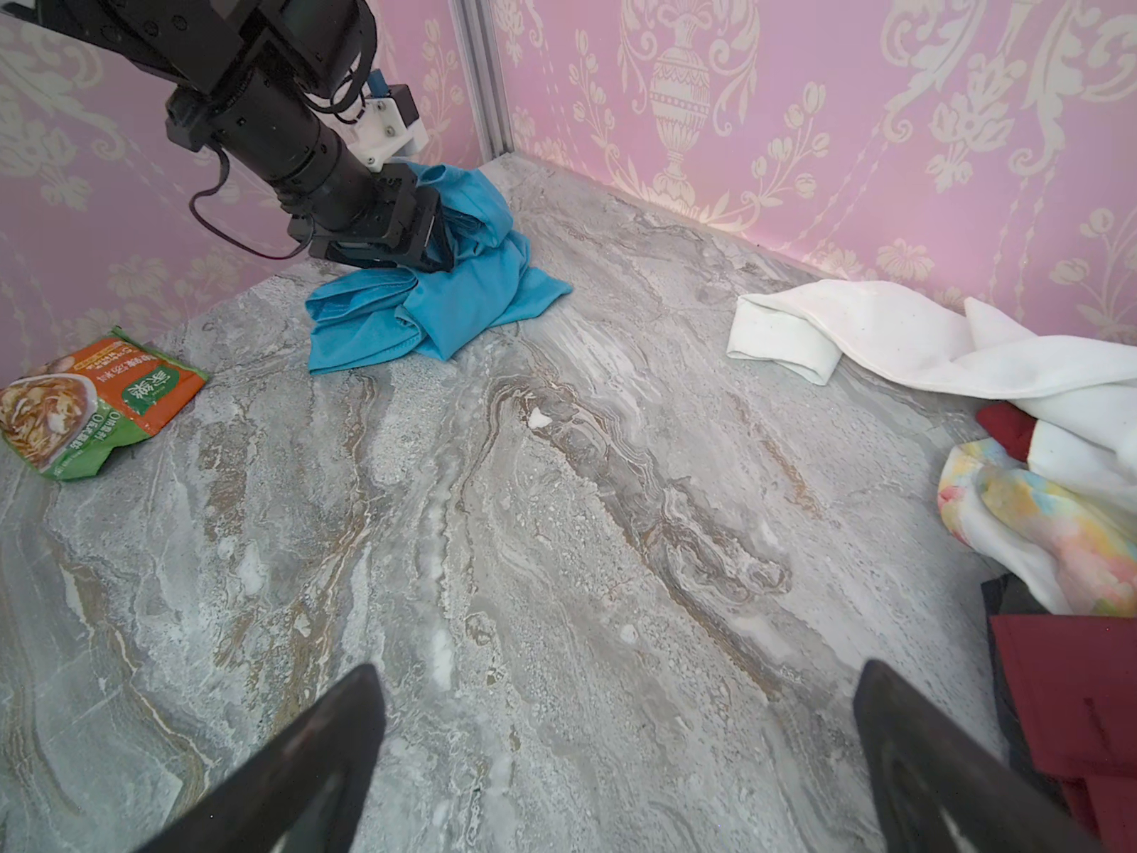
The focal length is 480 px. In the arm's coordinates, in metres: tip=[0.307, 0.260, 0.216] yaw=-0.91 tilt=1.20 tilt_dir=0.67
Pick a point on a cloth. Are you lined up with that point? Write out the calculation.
Cloth: pixel (381, 315)
Where the gripper would land if it went straight down: (622, 803)
Gap right in the image ≈ -0.218 m
Gap up in the image ≈ 0.338 m
Image right, in the arm's axes = (cos(yaw), sin(yaw)) = (cos(-0.91), sin(-0.91)) = (0.614, -0.790)
Image up, in the arm's axes = (-sin(yaw), cos(yaw)) = (0.790, 0.614)
Move = gap right * image right + gap up * image up = -0.218 * (0.614, -0.790) + 0.338 * (0.790, 0.614) = (0.133, 0.380) m
Goal = tip + move = (0.307, 0.260) + (0.133, 0.380) = (0.440, 0.640) m
Distance to move = sqrt(0.133^2 + 0.380^2) = 0.403 m
Lined up (within 0.02 m)? 0.403 >= 0.02, so no
